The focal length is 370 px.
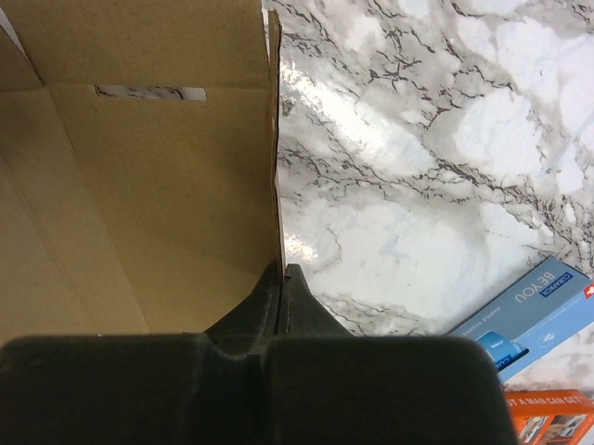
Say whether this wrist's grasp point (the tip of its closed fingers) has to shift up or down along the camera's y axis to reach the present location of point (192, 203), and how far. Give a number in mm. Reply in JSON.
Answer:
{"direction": "up", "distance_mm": 28}

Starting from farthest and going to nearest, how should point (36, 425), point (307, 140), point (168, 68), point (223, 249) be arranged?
point (307, 140) > point (223, 249) > point (168, 68) > point (36, 425)

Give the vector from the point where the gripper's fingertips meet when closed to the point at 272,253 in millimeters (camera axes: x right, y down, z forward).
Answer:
(-5, -8, -3)

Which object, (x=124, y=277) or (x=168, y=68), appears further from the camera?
(x=124, y=277)

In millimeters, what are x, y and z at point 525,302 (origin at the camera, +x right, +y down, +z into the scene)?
(148, 51, 236)

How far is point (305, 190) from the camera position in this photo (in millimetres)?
184

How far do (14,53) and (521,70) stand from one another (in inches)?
8.65

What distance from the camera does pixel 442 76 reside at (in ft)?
0.576

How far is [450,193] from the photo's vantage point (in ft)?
0.678

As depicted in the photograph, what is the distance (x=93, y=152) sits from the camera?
0.139m

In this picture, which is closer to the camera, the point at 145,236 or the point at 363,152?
the point at 145,236

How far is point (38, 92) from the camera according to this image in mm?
128

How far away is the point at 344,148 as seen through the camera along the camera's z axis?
0.590 feet

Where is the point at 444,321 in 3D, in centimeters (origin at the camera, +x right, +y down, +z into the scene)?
(10.0, 6.7, 25.2)

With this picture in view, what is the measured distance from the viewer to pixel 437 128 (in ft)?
0.613

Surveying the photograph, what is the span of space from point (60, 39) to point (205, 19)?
5.2 centimetres

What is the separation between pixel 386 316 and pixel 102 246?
0.170 metres

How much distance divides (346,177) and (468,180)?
74 millimetres

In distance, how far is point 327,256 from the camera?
0.205m

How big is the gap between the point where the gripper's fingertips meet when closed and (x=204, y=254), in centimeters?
3.6

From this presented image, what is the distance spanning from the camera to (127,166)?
14.0cm

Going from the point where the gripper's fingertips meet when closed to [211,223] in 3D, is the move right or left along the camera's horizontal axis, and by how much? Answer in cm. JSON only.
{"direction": "left", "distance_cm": 2.9}

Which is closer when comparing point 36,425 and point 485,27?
point 36,425

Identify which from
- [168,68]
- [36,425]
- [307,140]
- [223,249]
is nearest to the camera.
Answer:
[36,425]

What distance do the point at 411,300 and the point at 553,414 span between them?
0.606 ft

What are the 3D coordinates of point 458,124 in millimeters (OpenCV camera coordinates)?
(83, -52, 189)
